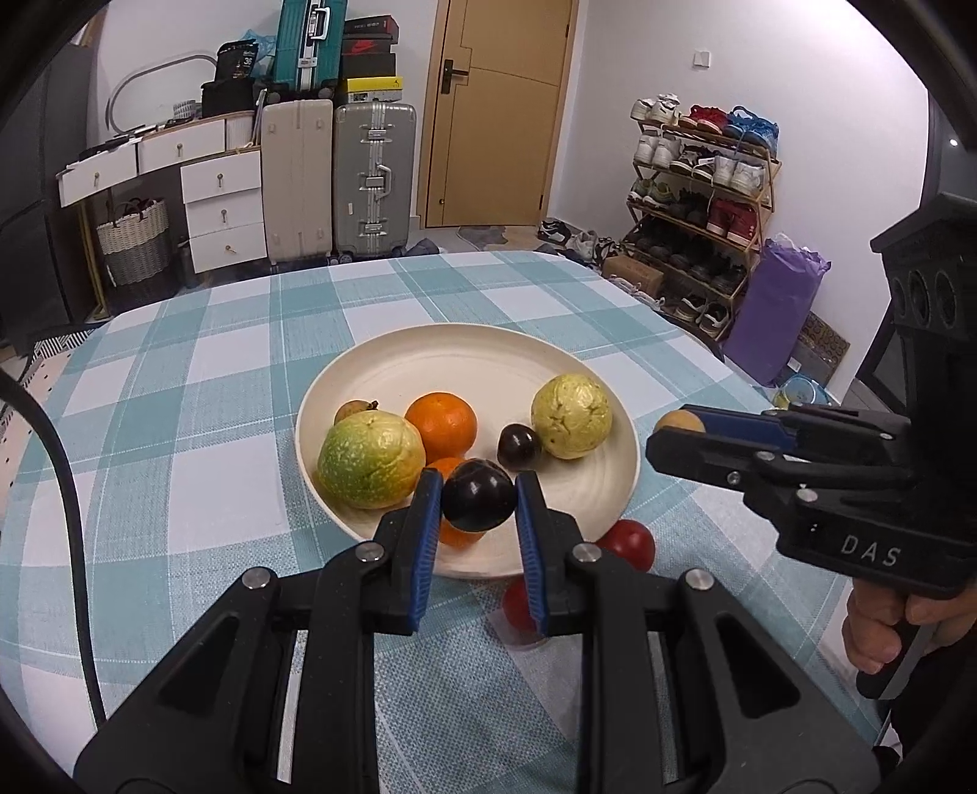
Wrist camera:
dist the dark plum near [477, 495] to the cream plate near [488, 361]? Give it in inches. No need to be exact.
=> That's roughly 7 inches.
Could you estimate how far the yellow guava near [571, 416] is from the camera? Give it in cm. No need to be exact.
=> Approximately 19 centimeters.
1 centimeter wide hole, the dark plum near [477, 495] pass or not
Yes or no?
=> no
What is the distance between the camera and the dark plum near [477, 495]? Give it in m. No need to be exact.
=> The depth is 0.11 meters.
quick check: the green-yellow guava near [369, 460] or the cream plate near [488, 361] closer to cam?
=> The closer one is the green-yellow guava.
